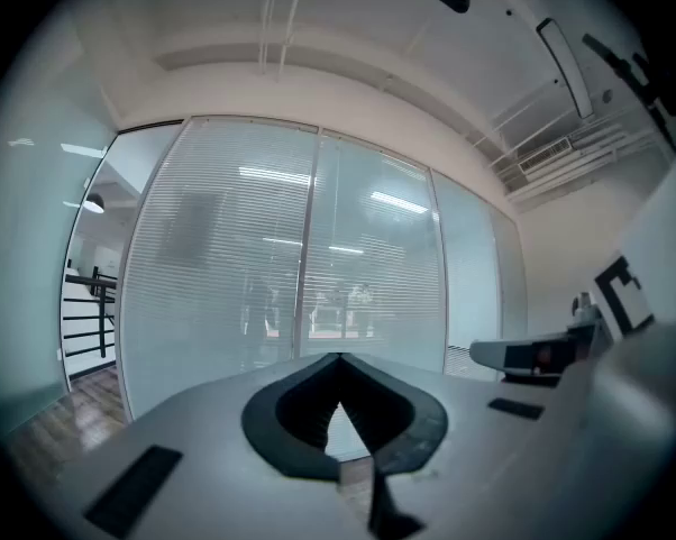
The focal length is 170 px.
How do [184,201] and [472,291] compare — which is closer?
[184,201]

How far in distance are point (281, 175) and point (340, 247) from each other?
0.640 meters

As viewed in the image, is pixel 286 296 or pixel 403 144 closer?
pixel 286 296

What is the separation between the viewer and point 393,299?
1113 millimetres

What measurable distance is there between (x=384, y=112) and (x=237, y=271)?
2.255 m

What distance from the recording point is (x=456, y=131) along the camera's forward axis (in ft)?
6.644

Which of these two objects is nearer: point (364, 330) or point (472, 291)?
point (364, 330)

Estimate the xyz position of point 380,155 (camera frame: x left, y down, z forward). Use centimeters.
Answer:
(-38.0, -103.3, 132.8)

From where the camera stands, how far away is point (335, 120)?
1.263 metres

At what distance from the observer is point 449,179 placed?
1.609 m

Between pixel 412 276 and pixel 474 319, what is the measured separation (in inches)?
35.95

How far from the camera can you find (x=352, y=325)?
1000mm

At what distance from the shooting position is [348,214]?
3.662ft

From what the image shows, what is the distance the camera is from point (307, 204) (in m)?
1.041

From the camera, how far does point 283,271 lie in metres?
0.938

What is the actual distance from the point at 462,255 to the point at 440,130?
78.59 inches

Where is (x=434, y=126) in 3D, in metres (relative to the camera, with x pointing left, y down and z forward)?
(-1.399, -2.089, 1.811)
